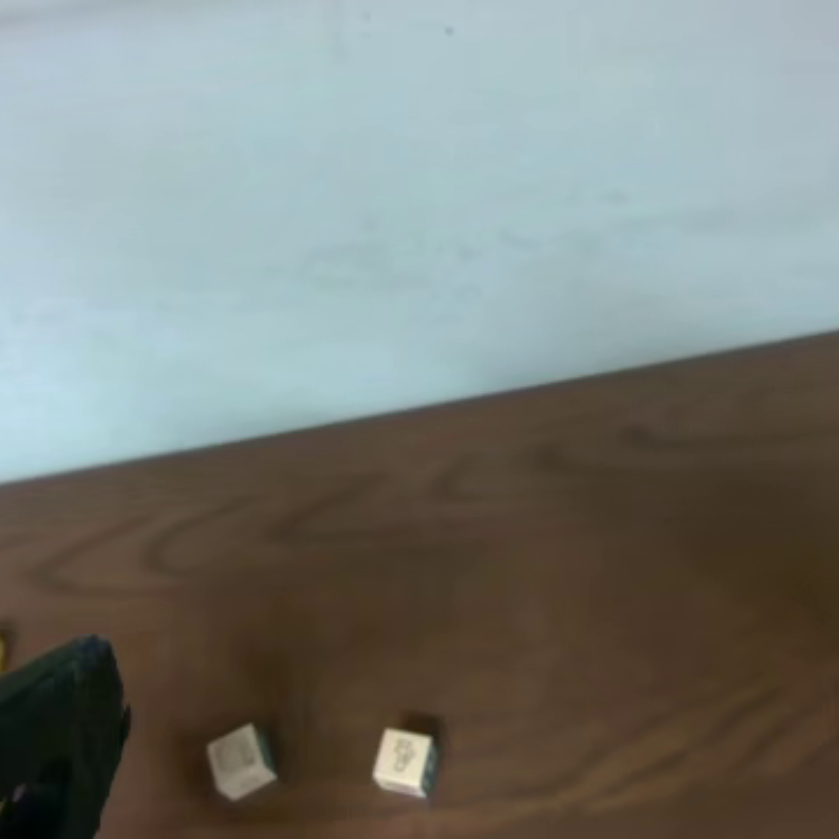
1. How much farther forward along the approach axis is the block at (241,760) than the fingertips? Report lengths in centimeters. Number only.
26.8
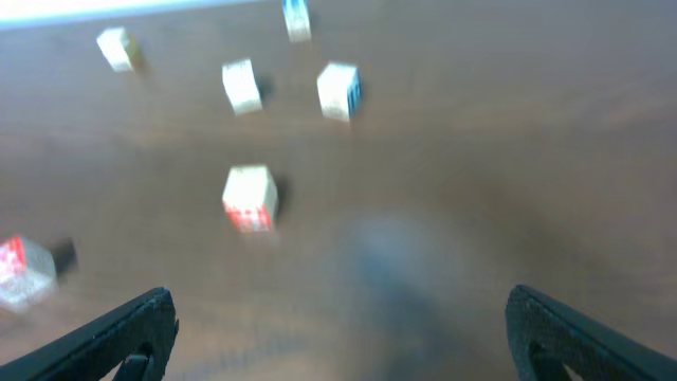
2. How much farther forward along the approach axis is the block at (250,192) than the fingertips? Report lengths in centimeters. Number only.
15.0
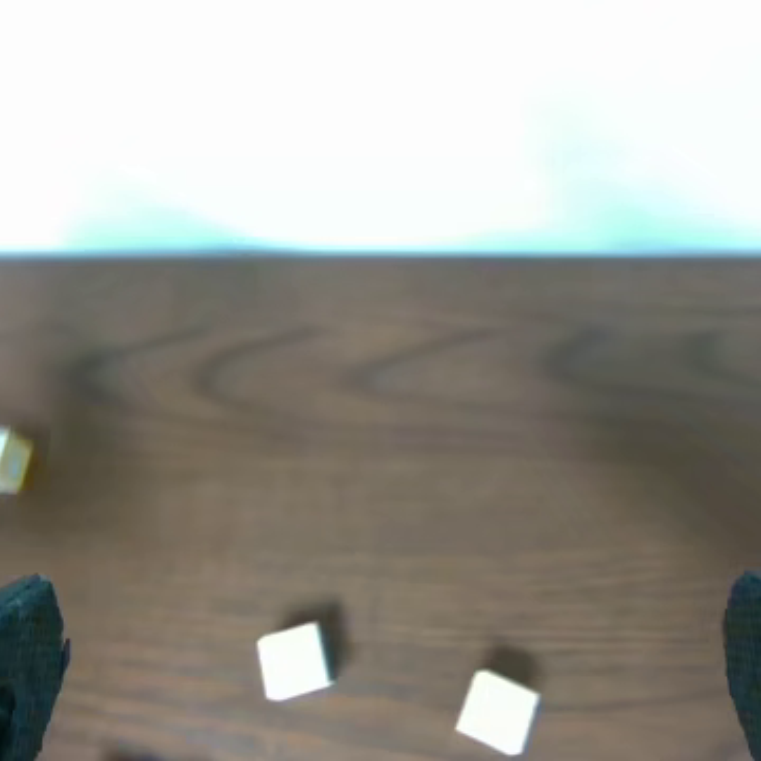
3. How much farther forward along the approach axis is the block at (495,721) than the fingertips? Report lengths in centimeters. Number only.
16.4
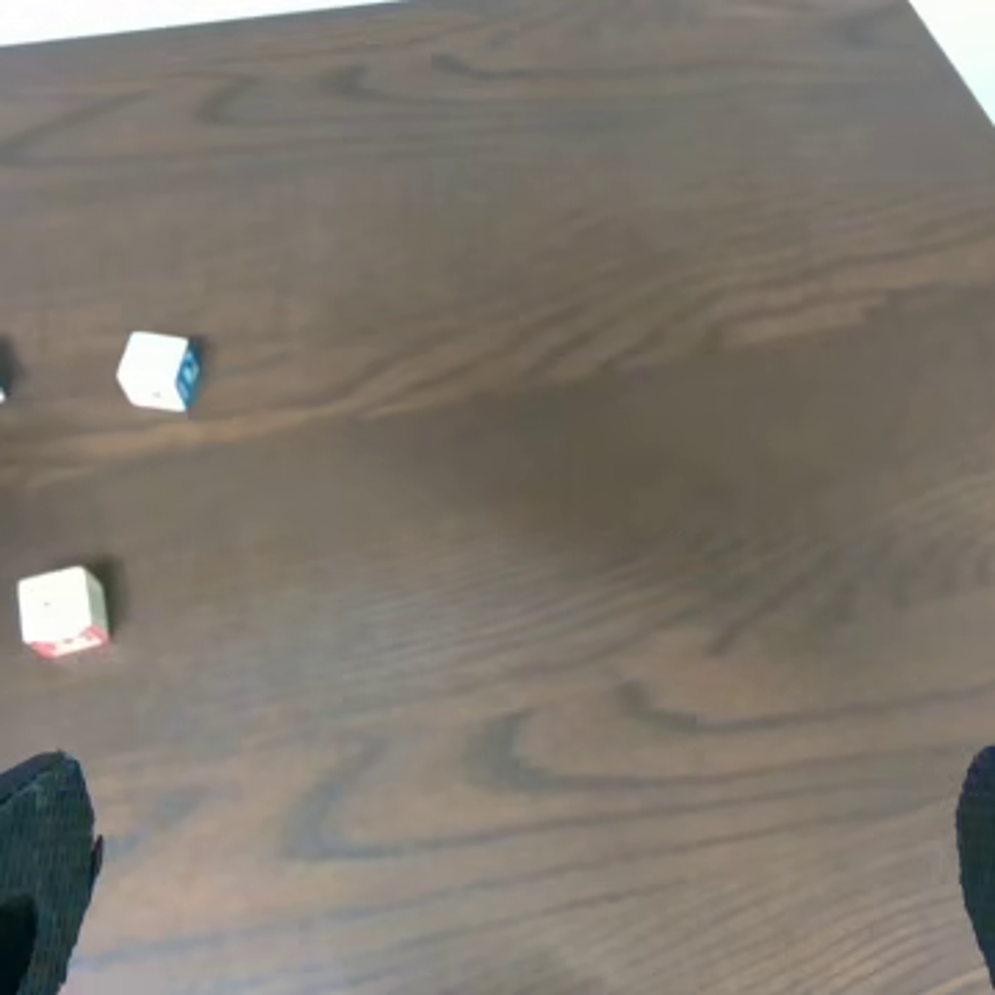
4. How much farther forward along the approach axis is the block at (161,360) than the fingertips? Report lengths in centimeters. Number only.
39.4
